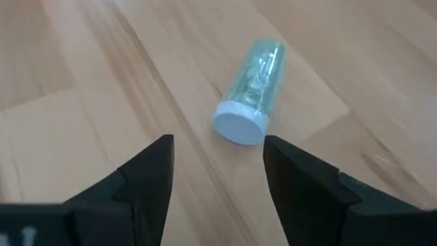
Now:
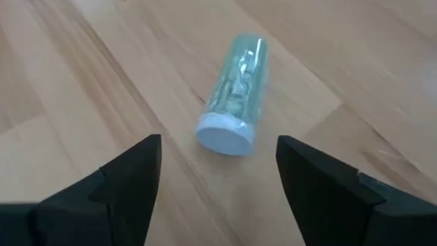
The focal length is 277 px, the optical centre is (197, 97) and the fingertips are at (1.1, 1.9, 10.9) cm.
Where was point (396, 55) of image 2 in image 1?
[403, 74]
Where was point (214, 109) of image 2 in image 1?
[232, 99]
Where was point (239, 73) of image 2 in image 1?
[257, 72]
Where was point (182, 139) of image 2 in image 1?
[198, 124]
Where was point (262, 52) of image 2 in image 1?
[279, 57]
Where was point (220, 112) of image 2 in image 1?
[237, 101]
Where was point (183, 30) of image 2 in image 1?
[208, 28]
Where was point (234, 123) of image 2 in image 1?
[250, 112]
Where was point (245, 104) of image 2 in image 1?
[261, 97]
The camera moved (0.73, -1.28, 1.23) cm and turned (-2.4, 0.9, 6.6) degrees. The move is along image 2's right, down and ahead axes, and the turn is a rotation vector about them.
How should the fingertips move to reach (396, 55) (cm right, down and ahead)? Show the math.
Same point in image 1: (403, 74)
Lens distortion: small
With the camera's turn undone = (403, 74) rotated by (2.4, -0.9, -6.6) degrees = (393, 39)
Disparity in y = 39 - 55 = -16 px
Pixels from centre = 39 - 97 = -58 px
Depth = (focal length * move down - pixels from centre * move ahead) / disparity = (277 * (-1.28) - (-58) * 1.23) / (-16) = (-354.56 - (-71.34)) / (-16) = -283.22 / (-16) = 17.7 cm
Right of the camera ~ 12.9 cm
Down from the camera ~ -2.8 cm
Offset = (right, down, depth) - fingertips = (12.9, -2.8, 17.7) - (1.1, 1.9, 10.9) = (11.8, -4.7, 6.8) cm
If I closed now, would that point be between the fingertips? no
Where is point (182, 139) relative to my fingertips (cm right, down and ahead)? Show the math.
Same point in image 1: (198, 124)
Lens distortion: small
With the camera's turn undone = (198, 124) rotated by (2.4, -0.9, -6.6) degrees = (196, 112)
Disparity in y = 112 - 139 = -27 px
Pixels from centre = 112 - 97 = 15 px
Depth = (focal length * move down - pixels from centre * move ahead) / disparity = (277 * (-1.28) - 15 * 1.23) / (-27) = (-354.56 - 18.45) / (-27) = -373.01 / (-27) = 13.8 cm
Right of the camera = (x - centre x) * depth / focal length = (182 - 197) * 13.8 / 277 = -0.7 cm
Down from the camera = (y - centre y) * depth / focal length = (139 - 97) * 13.8 / 277 = 2.1 cm
Offset = (right, down, depth) - fingertips = (-0.7, 2.1, 13.8) - (1.1, 1.9, 10.9) = (-1.8, 0.2, 2.9) cm
If I closed now, would that point be between the fingertips? no
